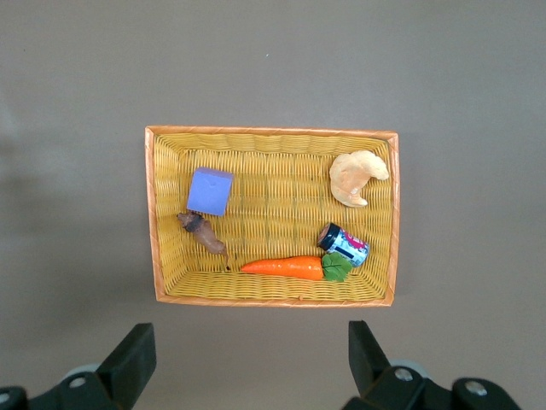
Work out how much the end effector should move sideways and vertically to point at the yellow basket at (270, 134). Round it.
Right: 1 centimetre / up: 13 centimetres
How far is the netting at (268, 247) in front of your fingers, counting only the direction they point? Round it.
I don't see any netting in this image.
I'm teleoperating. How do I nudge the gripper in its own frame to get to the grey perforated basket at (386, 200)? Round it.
I'd need a view that shows the grey perforated basket, and this one doesn't.
